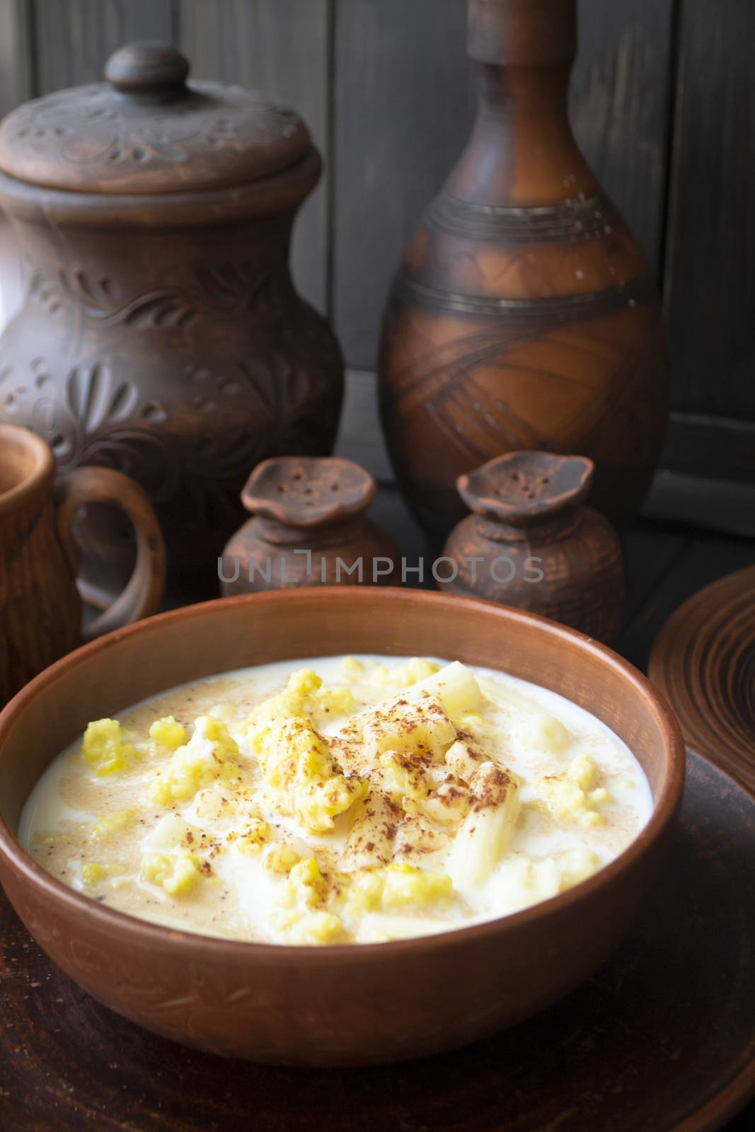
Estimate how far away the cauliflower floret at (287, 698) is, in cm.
70.8
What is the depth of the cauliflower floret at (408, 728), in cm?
68.3
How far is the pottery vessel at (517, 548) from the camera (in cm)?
80.2
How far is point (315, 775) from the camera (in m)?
0.668
